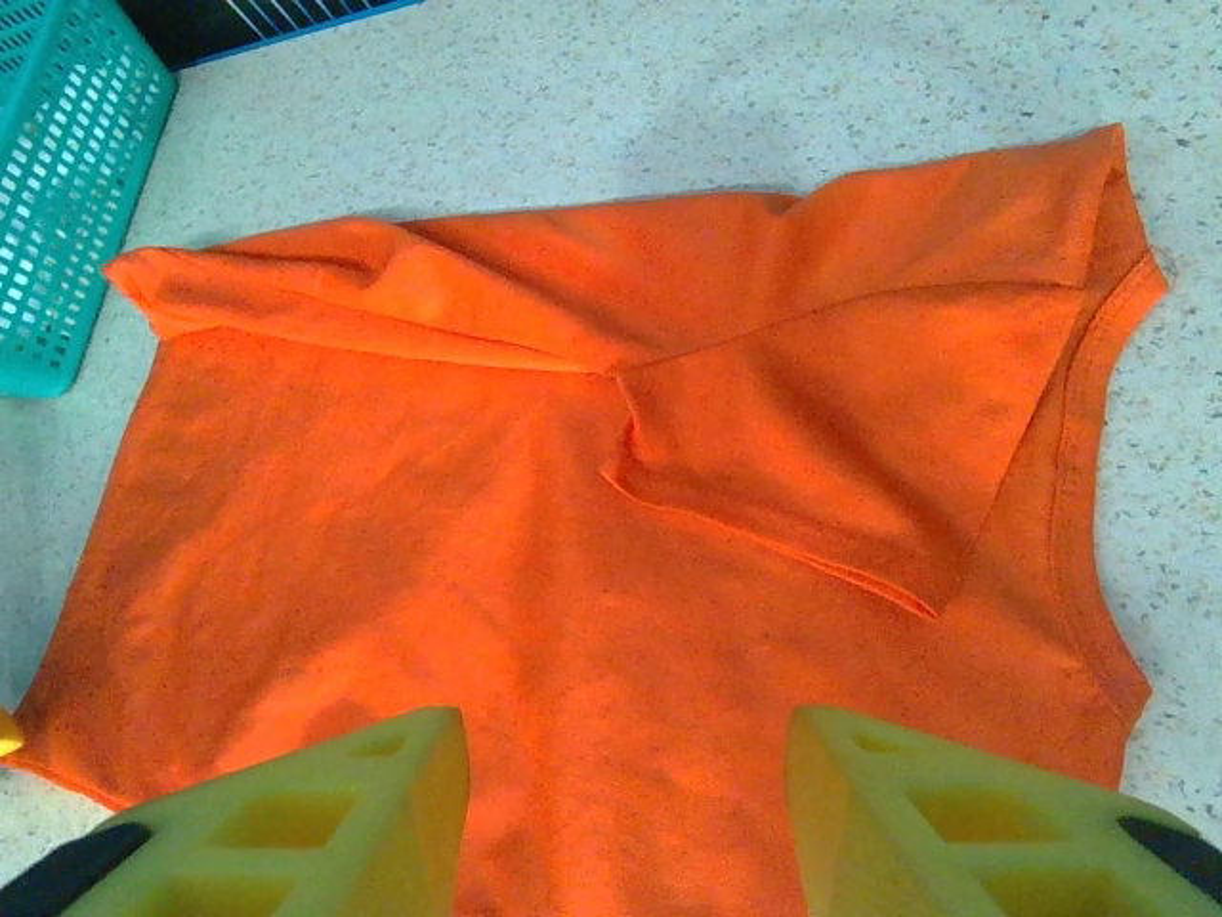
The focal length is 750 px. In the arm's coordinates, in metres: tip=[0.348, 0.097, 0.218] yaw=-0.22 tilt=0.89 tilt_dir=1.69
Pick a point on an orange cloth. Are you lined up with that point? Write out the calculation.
Orange cloth: pixel (625, 482)
Spot straight below the gripper: (836, 745)
Error right in the picture ≈ -0.077 m
Error up in the picture ≈ 0.108 m
Picture right, in the arm's axes = (cos(yaw), sin(yaw)) = (cos(-0.22), sin(-0.22)) = (0.976, -0.218)
Picture up, in the arm's axes = (-sin(yaw), cos(yaw)) = (0.218, 0.976)
Move = error right * picture right + error up * picture up = -0.077 * (0.976, -0.218) + 0.108 * (0.218, 0.976) = (-0.052, 0.122) m
New position = tip + move = (0.348, 0.097) + (-0.052, 0.122) = (0.296, 0.219) m
Length of the move = sqrt((-0.052)^2 + 0.122^2) = 0.133 m
Lined up (within 0.02 m)? 0.133 >= 0.02, so no
